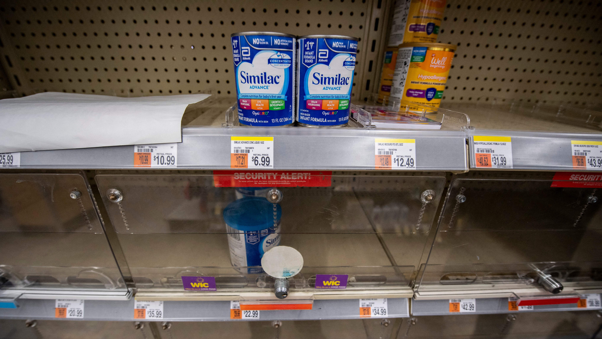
Estimate how far from the lens the blue and white formula can seen at (264, 78) is. Round it.
34 cm
Can you tell how far the yellow formula can seen at (422, 72) is from the camera? Round it.
44 cm
Depth-wise, which is further back, the can lid seen at (262, 34) or the blue plastic lid seen at (251, 214)?
The blue plastic lid
What depth does the camera see the clear plastic security case seen at (309, 225) at? Round it.
47 cm
Estimate the distance that separates the blue plastic lid seen at (251, 214) and point (71, 255). Round it.
32 cm
From the viewpoint of this shot, is point (537, 154) under 85 cm away? Return a boolean.
True
Can you tell how far point (537, 88) is from the camera? Round it.
64 cm
What depth would a depth sensor at the camera report for point (71, 255)? Round it.
48 cm
